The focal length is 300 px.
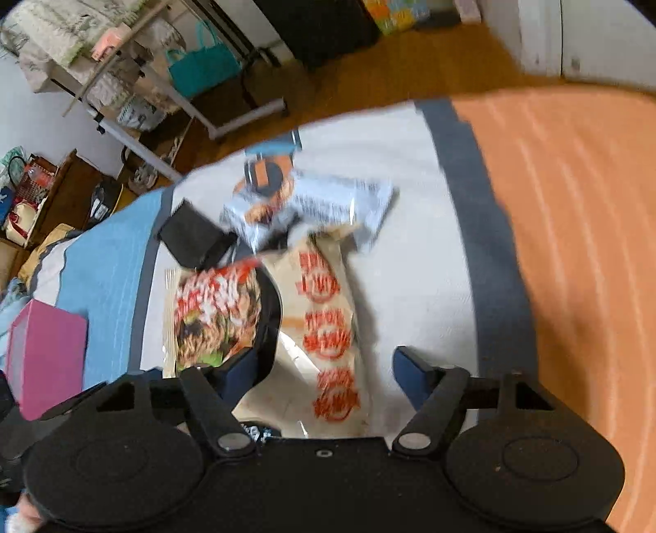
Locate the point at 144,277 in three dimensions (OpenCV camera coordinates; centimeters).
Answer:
(-21.3, -1.0, 31.7)

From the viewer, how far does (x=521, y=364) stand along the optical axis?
123 mm

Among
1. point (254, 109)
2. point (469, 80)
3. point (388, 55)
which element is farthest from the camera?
point (254, 109)

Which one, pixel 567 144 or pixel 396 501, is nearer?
pixel 396 501

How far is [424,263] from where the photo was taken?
0.540 feet

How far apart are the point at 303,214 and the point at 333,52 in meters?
1.23

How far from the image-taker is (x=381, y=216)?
0.18 m

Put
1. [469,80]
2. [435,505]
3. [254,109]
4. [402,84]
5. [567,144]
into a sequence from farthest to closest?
1. [254,109]
2. [402,84]
3. [469,80]
4. [567,144]
5. [435,505]

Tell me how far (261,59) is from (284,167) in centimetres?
145.6

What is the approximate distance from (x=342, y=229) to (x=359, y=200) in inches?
0.94

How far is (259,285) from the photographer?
0.504ft

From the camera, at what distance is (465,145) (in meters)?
0.18

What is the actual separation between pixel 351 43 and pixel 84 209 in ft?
4.37

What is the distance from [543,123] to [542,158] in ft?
0.13

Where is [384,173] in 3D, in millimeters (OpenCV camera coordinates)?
(42, -78, 200)

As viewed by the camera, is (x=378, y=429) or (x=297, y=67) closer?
(x=378, y=429)

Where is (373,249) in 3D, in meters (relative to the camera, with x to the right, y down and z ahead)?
(0.030, -0.022, 0.183)

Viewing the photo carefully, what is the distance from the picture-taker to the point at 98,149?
4.237 ft

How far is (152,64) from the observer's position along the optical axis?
968 millimetres

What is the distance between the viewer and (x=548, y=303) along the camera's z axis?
0.12 metres

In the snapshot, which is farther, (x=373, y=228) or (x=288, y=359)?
(x=373, y=228)

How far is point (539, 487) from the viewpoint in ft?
0.11

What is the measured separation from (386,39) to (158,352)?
4.527 ft
